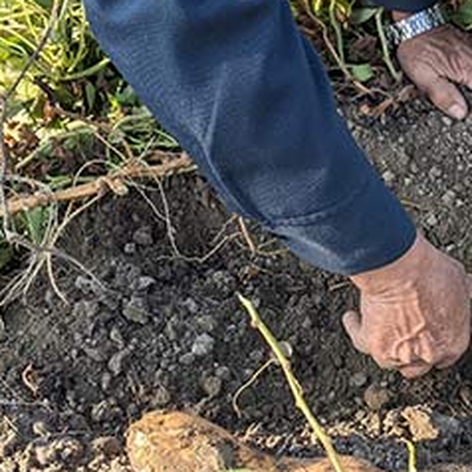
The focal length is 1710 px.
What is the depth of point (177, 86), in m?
1.091
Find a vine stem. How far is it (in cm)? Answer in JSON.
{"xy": [22, 203], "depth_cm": 143.1}
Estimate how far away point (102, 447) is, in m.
1.328
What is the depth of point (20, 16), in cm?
150.4
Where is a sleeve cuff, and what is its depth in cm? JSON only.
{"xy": [352, 233], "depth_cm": 116.2}
